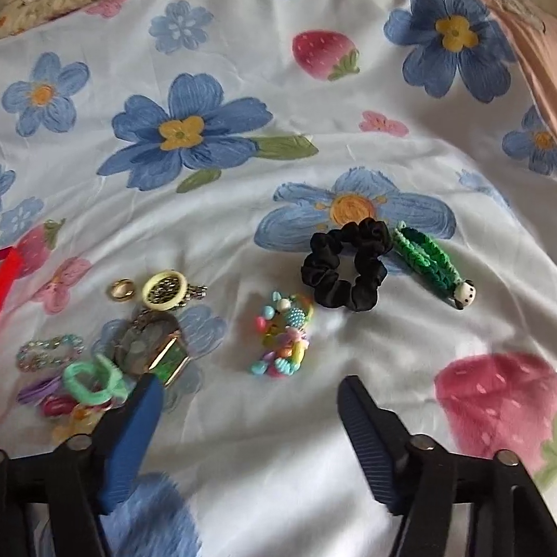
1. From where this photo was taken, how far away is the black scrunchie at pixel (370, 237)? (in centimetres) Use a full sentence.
The camera is separated from the black scrunchie at pixel (370, 237) by 21.4cm.
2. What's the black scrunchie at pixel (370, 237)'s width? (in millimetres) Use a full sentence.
To fit around the black scrunchie at pixel (370, 237), the fingers should spread 56mm.
